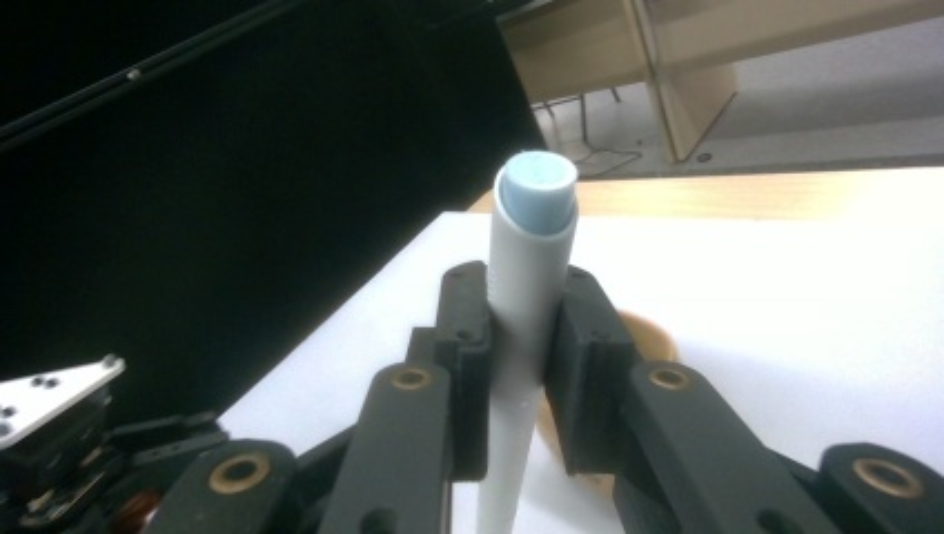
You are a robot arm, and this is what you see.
open gripper how much for the pale blue end cap at (539, 174)? Round it.
Around 1 centimetre
